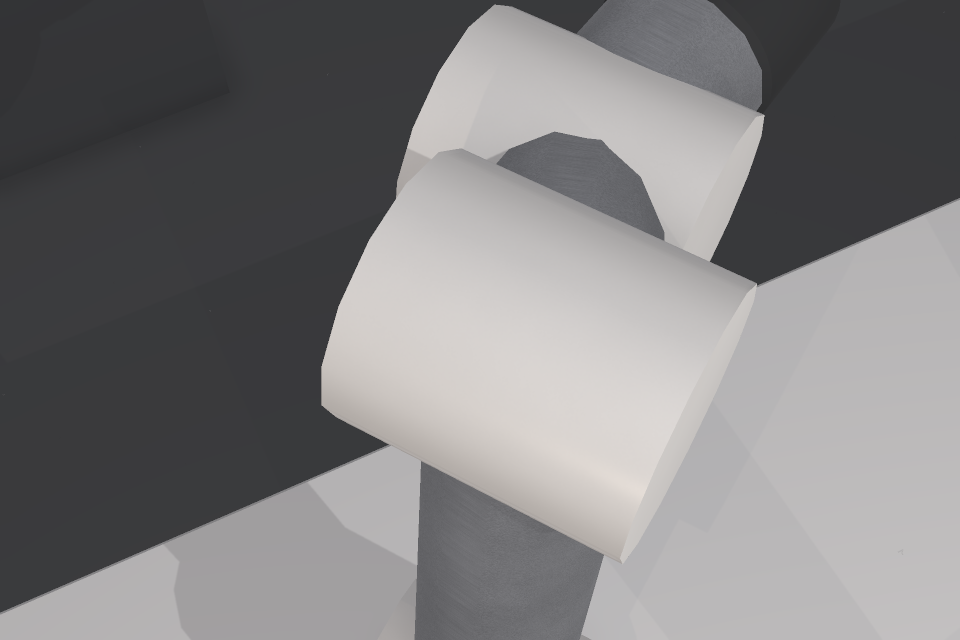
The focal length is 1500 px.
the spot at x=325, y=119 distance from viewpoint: 184 centimetres.
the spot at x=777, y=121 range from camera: 182 centimetres.
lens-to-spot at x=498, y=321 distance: 41 centimetres.
